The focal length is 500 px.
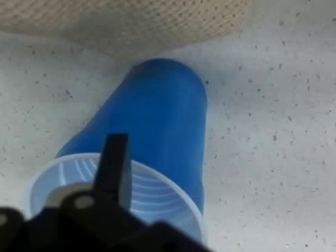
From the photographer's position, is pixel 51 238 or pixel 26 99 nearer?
pixel 51 238

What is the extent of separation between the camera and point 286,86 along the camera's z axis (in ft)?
1.043

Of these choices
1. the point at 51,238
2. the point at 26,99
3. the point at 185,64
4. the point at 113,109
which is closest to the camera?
the point at 51,238

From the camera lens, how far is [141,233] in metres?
0.098

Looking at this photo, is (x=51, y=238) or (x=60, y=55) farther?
(x=60, y=55)

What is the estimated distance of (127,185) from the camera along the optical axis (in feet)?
0.476

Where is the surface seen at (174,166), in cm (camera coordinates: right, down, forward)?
(0.3, 1.8, 22.8)

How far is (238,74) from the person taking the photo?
1.049 ft

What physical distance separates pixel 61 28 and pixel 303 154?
19.8 centimetres

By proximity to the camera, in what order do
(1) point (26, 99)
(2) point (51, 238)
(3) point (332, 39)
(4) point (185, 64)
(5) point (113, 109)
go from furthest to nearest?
(1) point (26, 99) > (4) point (185, 64) > (3) point (332, 39) > (5) point (113, 109) > (2) point (51, 238)

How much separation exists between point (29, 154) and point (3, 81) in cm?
6.6

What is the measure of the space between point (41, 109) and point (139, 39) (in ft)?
0.487

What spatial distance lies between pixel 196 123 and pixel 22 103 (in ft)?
0.500

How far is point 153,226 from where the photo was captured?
10.0cm

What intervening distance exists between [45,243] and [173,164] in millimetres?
119

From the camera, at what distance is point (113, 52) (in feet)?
0.844

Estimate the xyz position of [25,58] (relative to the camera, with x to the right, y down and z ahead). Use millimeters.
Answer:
(-99, -47, 345)

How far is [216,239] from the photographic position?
0.408m

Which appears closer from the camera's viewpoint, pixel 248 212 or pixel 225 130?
pixel 225 130

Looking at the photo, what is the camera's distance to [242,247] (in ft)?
1.335

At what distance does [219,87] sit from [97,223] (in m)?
0.229

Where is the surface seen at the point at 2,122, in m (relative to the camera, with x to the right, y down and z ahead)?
(-0.127, -0.003, 0.383)

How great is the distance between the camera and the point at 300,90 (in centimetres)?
31.8
